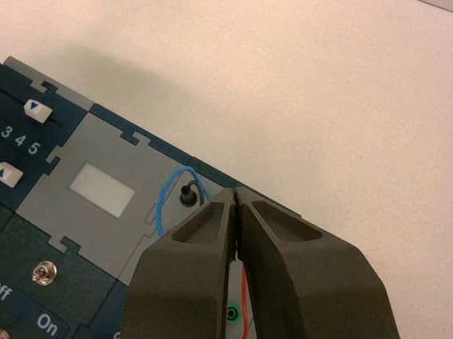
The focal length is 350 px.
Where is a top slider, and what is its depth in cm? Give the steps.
Location: (38, 110)
Edge pixels: (24, 104), (48, 117)
Size in the image = √((48 − 24)² + (117 − 104)²) = 27 px
True size ≈ 2.3 cm
Depth = focal length × true size / size in the image = 350 × 2.3 / 27 = 29.8 cm
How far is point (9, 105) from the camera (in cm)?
30.7
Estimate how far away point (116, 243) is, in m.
0.268
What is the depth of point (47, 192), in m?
0.282
